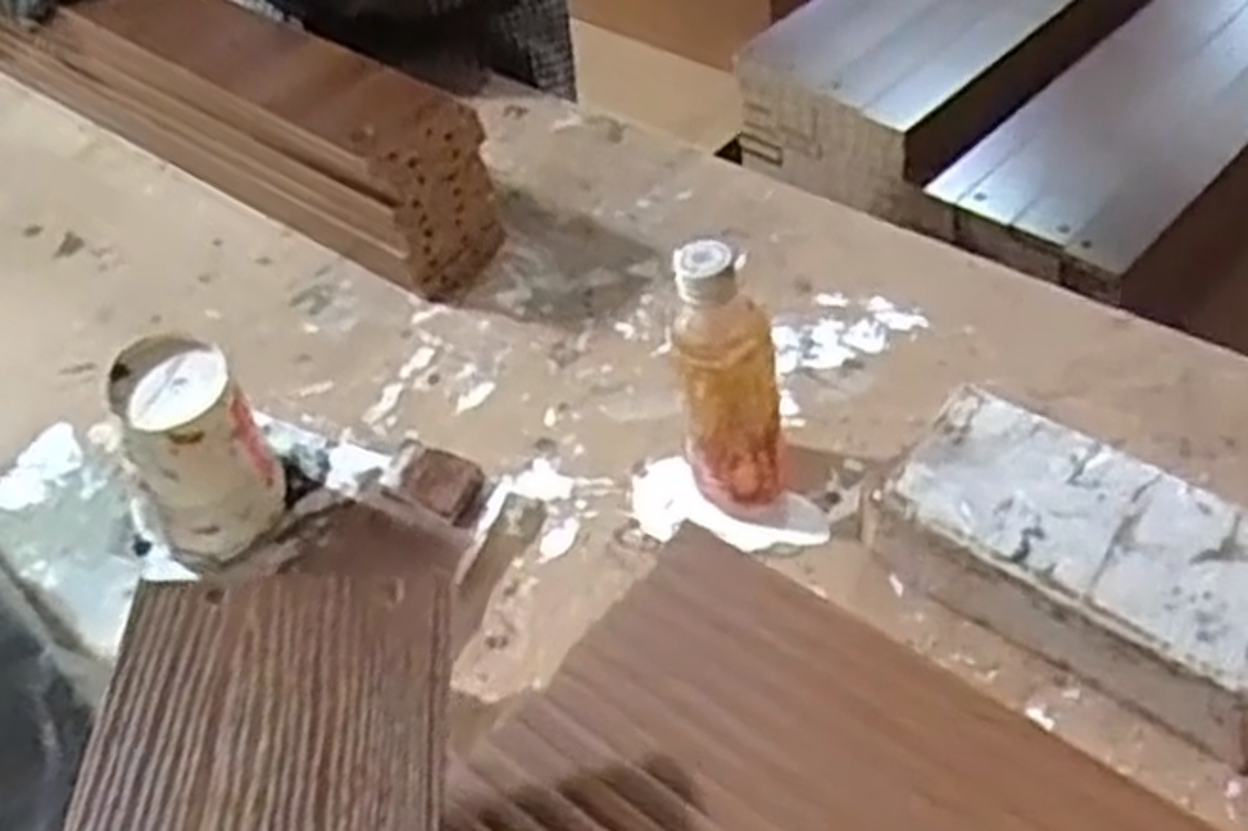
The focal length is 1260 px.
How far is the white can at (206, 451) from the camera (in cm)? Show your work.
Endpoints: (140, 339), (246, 550)
True size ≈ 13.1 cm
Size in the image = √((246 − 140)² + (550 − 339)²) = 236 px
Distance from the camera = focal length × true size ÷ size in the image = 1260 × 13.1 ÷ 236 = 69.9 cm
